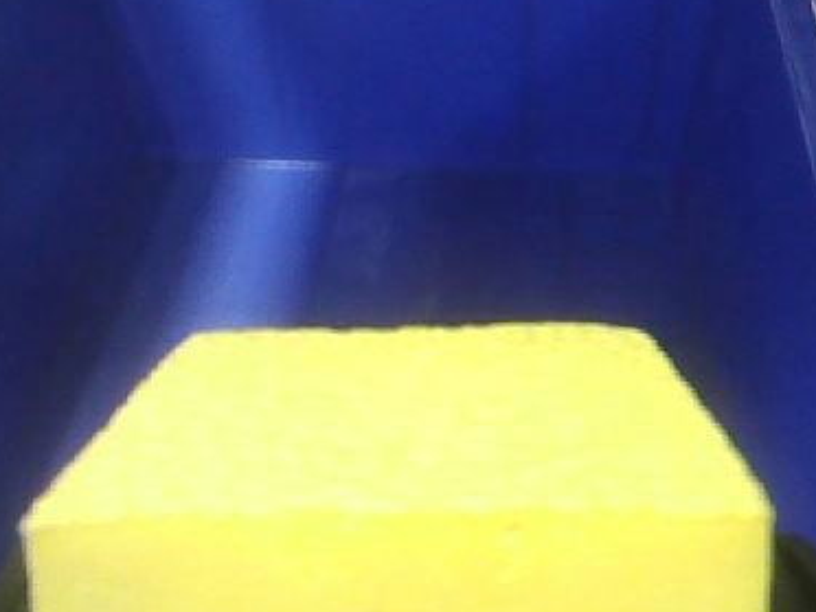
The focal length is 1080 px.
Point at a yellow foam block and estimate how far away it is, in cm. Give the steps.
Position in the image: (406, 573)
Endpoints: (29, 602), (768, 602)
Apparent span = 768 − 29 = 739 px
Real span ≈ 5.4 cm
Distance = focal length × real span ÷ apparent span = 1080 × 5.4 ÷ 739 = 7.9 cm
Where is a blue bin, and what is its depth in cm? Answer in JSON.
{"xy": [431, 27], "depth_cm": 56.4}
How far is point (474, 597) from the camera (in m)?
0.08
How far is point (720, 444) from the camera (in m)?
0.09
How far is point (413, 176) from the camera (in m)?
0.61
